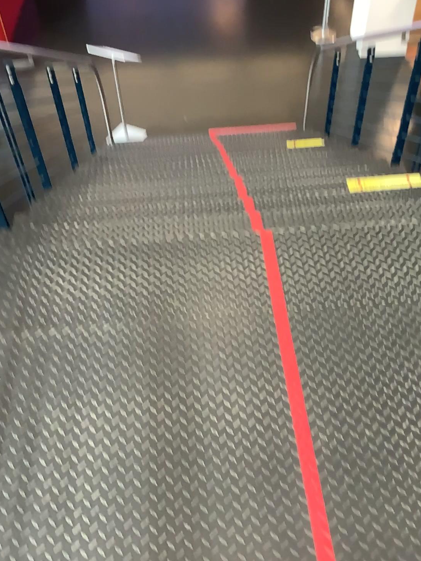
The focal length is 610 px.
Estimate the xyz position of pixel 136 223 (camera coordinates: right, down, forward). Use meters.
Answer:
(-0.33, -0.25, 2.69)

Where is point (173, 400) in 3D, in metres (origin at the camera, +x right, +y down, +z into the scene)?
(-0.11, 0.36, 1.90)

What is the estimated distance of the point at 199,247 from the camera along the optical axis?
238 cm

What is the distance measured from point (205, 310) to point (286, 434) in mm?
515

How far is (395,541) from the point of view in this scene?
63.5 inches

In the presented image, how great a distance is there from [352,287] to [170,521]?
0.99 metres

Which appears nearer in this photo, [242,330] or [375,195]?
[242,330]

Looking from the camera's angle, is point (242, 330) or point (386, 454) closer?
point (386, 454)

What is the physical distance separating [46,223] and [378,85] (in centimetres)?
285

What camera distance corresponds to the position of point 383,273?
7.22 ft

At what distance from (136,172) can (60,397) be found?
2.34 meters

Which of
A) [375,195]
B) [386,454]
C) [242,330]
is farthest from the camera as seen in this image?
[375,195]

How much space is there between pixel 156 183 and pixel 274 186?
756mm

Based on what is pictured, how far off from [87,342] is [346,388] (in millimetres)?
851

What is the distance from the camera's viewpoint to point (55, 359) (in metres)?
2.02

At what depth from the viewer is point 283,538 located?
1639mm

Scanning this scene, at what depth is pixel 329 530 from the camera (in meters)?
1.64

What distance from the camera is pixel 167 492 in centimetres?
172

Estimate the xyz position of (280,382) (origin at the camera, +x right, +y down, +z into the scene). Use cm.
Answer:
(22, 32, 192)

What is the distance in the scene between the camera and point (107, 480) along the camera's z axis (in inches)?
68.9

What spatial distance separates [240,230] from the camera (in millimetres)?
2488

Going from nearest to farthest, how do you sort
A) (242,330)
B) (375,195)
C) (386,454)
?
(386,454) < (242,330) < (375,195)
